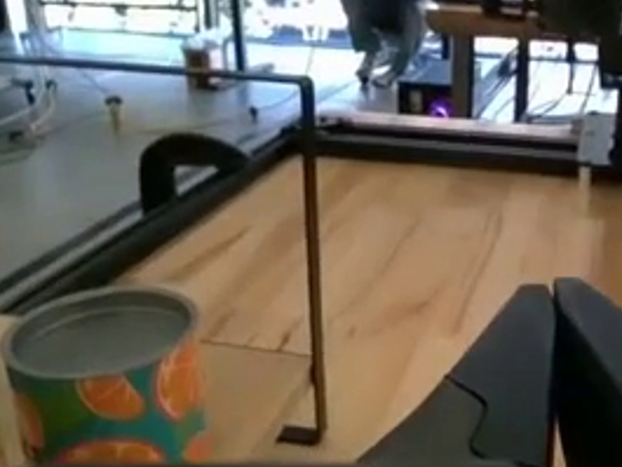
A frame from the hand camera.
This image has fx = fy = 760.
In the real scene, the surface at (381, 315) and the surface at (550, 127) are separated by 43.3cm, point to point.
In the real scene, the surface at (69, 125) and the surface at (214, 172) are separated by 350.4cm, point to point.
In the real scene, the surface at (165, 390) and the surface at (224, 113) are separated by 387.4cm, point to point.
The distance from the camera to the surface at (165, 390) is 26.8cm.
